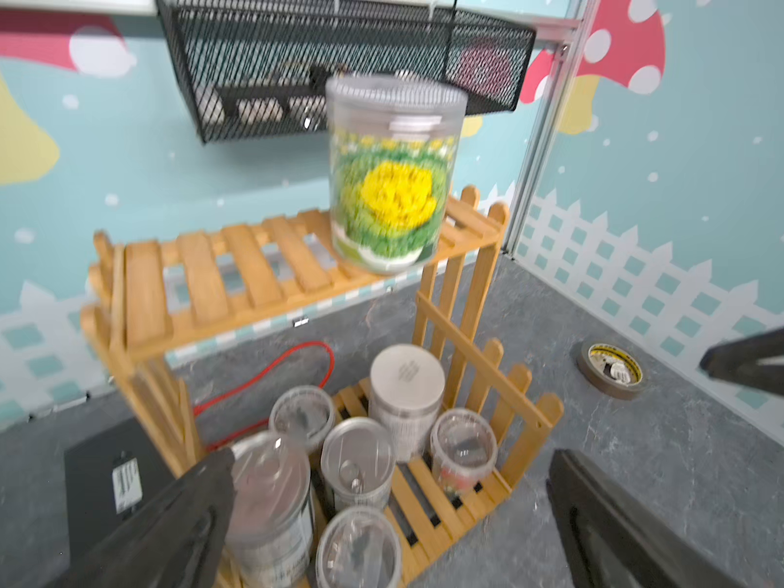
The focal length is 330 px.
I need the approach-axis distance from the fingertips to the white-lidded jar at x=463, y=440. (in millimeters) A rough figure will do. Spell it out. One hundred eighty-one millimetres.
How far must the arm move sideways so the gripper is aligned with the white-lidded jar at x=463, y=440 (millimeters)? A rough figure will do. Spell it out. Right by eighty-one millimetres.
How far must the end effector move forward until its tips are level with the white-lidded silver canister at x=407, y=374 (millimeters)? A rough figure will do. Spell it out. Two hundred eighteen millimetres.
